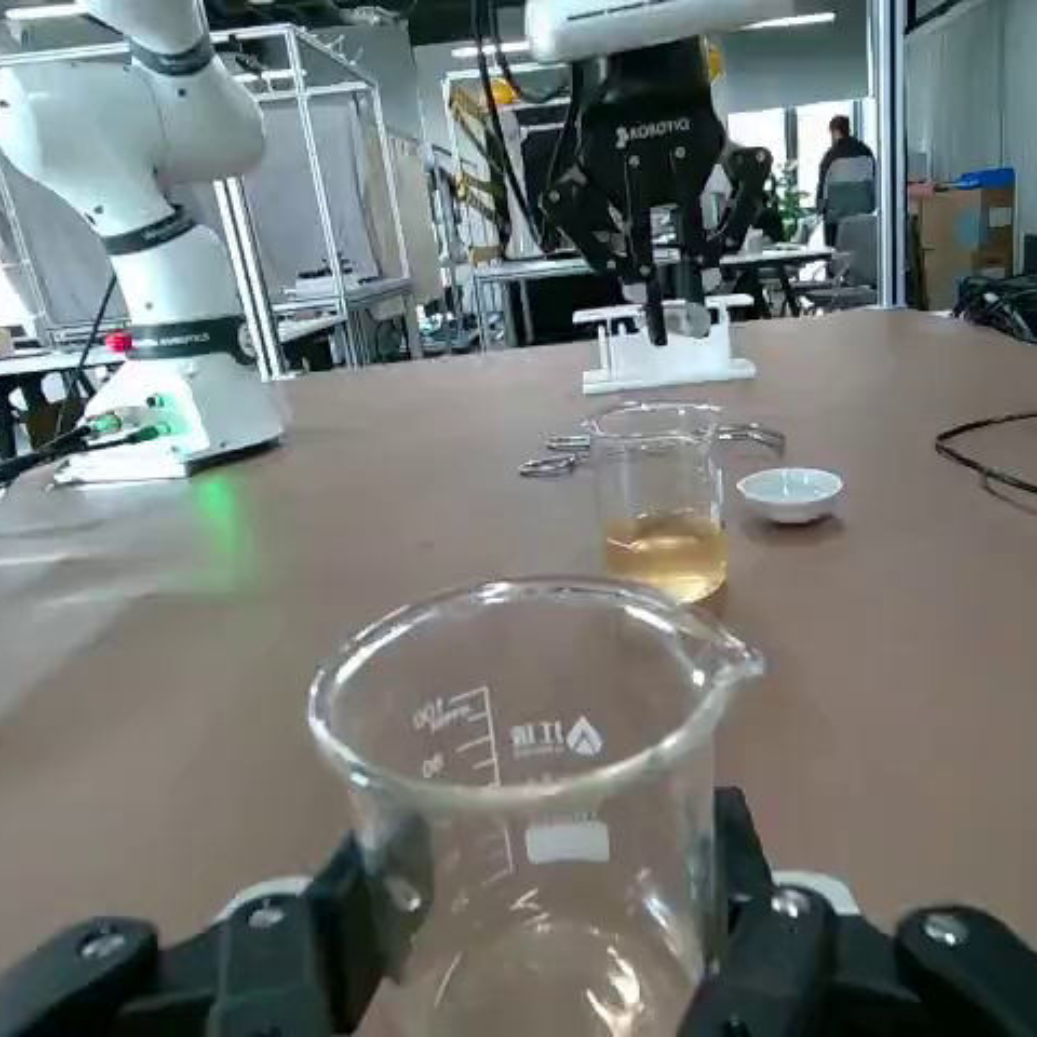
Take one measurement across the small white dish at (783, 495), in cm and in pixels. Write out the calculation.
True size ≈ 6.0 cm
Edge pixels: (742, 495), (837, 495)
Size in the image = 837 − 742 = 95 px
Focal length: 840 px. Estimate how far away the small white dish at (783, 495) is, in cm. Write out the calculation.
Depth = focal length × true size / size in the image = 840 × 6.0 / 95 = 53.1 cm
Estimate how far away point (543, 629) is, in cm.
16.6
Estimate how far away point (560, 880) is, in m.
0.125
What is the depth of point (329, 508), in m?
0.705
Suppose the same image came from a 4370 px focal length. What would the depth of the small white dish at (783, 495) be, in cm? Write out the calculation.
Depth = focal length × true size / size in the image = 4370 × 6.0 / 95 = 276.0 cm
